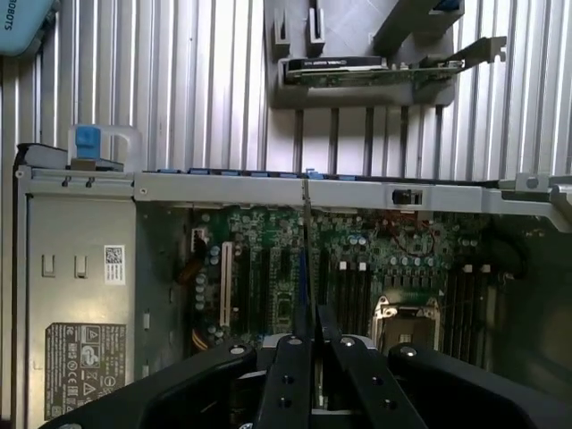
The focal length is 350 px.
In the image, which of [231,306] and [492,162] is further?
[492,162]

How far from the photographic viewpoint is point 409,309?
1.268 feet

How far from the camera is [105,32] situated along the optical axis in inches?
14.47

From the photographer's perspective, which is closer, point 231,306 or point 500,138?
point 231,306

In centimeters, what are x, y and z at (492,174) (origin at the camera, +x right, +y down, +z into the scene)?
(24.2, -5.1, 40.7)

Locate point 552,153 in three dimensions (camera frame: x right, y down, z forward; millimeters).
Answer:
(316, -77, 410)

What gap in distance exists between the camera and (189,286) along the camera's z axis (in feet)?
1.213

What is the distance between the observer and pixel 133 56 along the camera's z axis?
0.371 m

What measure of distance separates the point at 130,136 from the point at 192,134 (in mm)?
135

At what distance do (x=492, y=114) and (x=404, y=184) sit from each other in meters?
0.259

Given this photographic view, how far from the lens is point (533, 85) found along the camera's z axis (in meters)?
0.405

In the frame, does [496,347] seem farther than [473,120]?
No

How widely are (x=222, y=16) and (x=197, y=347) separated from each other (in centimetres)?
34.5

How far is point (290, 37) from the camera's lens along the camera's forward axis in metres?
0.372

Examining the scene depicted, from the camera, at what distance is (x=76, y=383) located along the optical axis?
8.77 inches

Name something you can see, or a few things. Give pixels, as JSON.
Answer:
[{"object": "ram", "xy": [306, 259]}]

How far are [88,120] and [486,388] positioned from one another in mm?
411

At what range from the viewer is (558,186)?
244 mm
